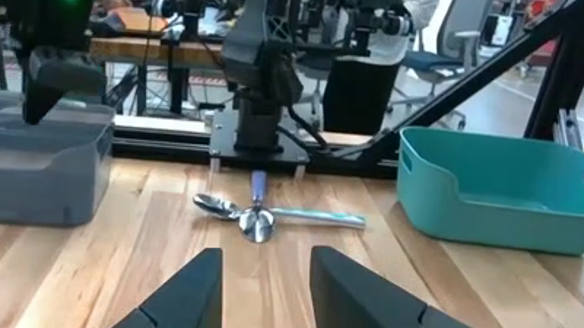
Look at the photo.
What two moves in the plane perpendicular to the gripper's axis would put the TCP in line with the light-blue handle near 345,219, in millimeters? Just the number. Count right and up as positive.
(108, -143)
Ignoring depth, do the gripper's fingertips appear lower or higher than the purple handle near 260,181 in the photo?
lower
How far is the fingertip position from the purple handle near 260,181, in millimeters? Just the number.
449
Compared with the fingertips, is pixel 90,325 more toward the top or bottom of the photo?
bottom
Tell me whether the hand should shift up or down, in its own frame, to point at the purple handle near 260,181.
down
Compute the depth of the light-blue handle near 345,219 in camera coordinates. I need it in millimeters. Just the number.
490
